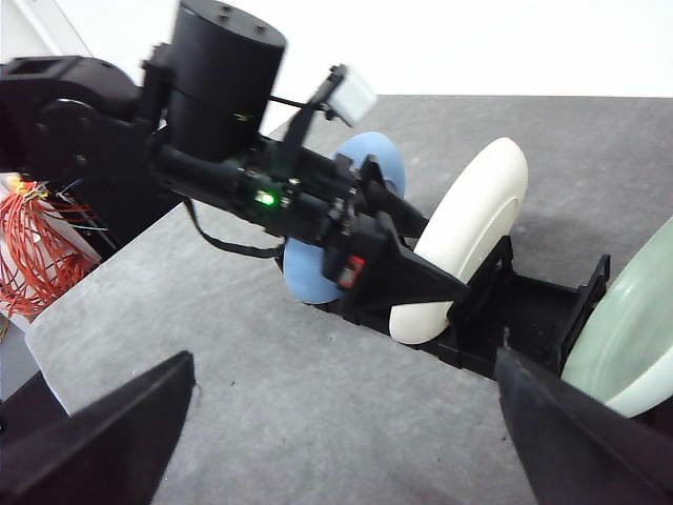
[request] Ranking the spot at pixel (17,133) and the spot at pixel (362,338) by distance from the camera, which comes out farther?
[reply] spot at pixel (362,338)
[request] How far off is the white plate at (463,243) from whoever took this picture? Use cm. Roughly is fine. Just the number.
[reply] 33
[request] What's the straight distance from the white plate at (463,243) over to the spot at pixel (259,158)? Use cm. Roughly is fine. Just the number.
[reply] 15
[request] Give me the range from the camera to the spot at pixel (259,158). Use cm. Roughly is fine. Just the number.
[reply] 30
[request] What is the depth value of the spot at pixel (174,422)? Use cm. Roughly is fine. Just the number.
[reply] 11
